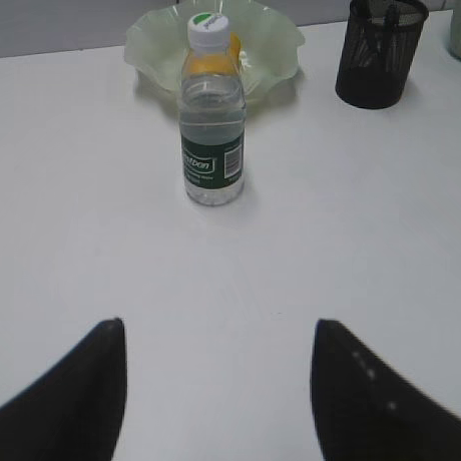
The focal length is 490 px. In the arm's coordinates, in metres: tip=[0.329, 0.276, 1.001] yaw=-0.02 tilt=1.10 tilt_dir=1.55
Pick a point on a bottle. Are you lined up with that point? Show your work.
Bottle: pixel (211, 150)
Spot straight below the gripper: below the image
Error right in the image ≈ 0.001 m
Error up in the image ≈ 0.272 m
Image right, in the arm's axes = (cos(yaw), sin(yaw)) = (cos(-0.02), sin(-0.02)) = (1.000, -0.020)
Image up, in the arm's axes = (-sin(yaw), cos(yaw)) = (0.020, 1.000)
Move = error right × image right + error up × image up = 0.001 × (1.000, -0.020) + 0.272 × (0.020, 1.000) = (0.006, 0.272) m
Target = tip + move = (0.329, 0.276) + (0.006, 0.272) = (0.335, 0.548) m
Distance to move = √(0.006² + 0.272²) = 0.272 m
Lined up (within 0.02 m)? 0.272 ≥ 0.02, so no
